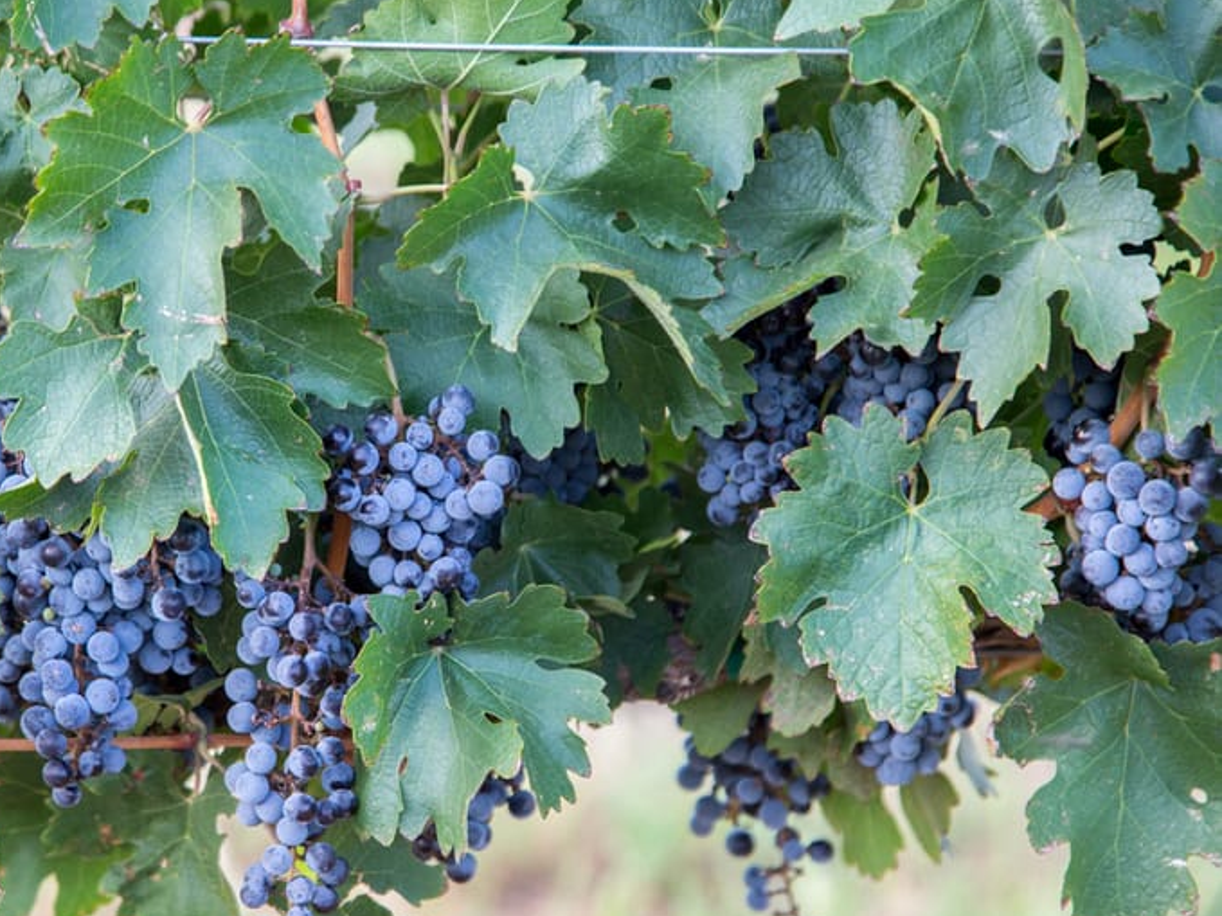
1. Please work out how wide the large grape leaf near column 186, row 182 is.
That'd be about 125 mm.
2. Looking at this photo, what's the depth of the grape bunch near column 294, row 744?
1100 mm or so.
